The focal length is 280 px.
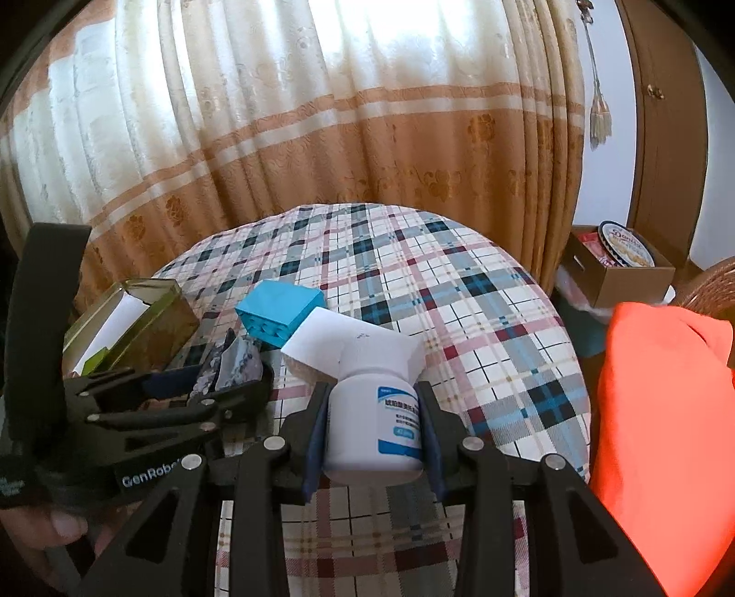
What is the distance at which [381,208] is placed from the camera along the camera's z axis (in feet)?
1.145

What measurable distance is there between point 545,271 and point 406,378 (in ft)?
2.628

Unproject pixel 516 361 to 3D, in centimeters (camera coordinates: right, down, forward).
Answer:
(8.3, 2.6, 14.4)

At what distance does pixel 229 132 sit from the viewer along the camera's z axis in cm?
45.3

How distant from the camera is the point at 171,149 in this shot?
48.4 cm

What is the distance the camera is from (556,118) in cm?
43.2

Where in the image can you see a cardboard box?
[616, 276]

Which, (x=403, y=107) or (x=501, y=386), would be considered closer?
(x=501, y=386)

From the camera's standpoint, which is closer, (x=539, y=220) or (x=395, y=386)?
(x=395, y=386)

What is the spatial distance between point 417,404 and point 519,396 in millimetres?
66

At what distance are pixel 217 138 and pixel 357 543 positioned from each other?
689 mm

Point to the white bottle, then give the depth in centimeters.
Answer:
(373,427), 8.5 centimeters

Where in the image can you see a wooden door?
[662,115]

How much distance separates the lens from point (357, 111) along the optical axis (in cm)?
46.7

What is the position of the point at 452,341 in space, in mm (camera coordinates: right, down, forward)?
(50, 16, 168)

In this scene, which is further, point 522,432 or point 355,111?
point 355,111

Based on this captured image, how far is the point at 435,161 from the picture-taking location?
0.584m

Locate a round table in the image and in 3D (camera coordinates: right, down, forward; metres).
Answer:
[460,294], at (0.065, -0.016, 0.197)

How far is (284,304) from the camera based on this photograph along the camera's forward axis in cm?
19.1

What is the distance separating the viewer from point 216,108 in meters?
0.412

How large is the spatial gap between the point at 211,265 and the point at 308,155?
1.025 feet
